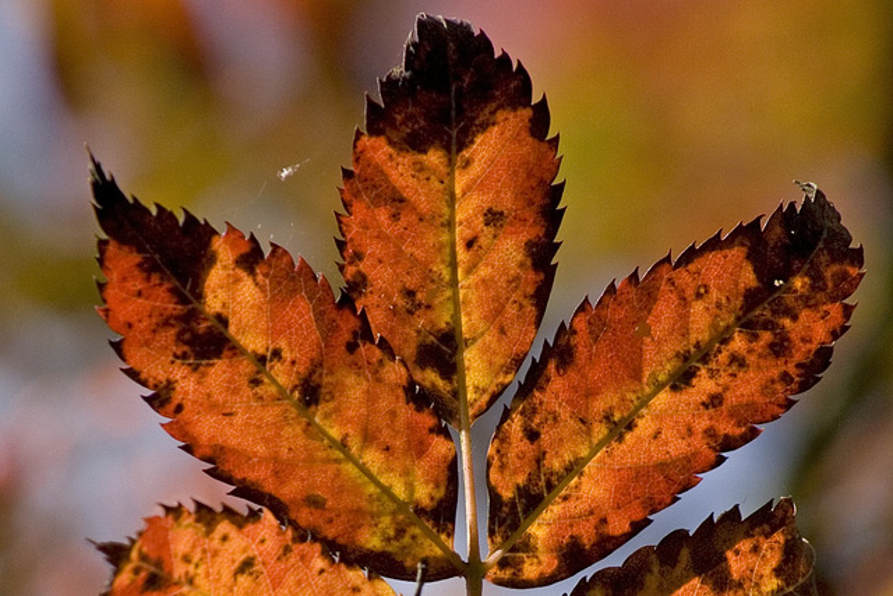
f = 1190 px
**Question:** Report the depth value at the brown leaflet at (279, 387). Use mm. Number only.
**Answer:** 87

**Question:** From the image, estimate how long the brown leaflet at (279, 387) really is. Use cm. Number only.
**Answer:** 3.8

